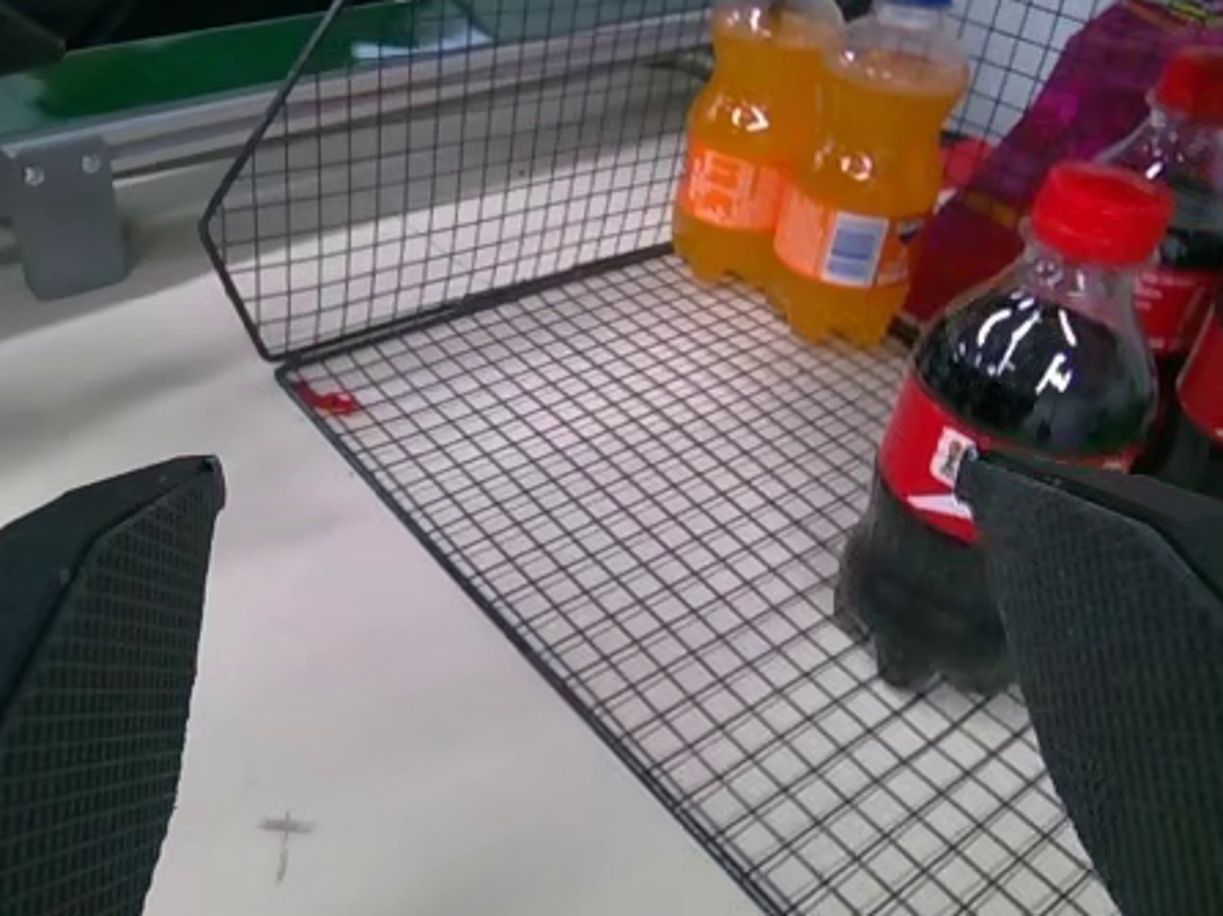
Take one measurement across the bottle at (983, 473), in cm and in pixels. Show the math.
True size ≈ 15.0 cm
Endpoints: (878, 659), (1148, 185)
Size in the image = √((1148 - 878)² + (659 - 185)²) = 546 px
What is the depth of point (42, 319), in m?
0.458
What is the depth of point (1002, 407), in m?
0.270
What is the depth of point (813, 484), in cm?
40.3
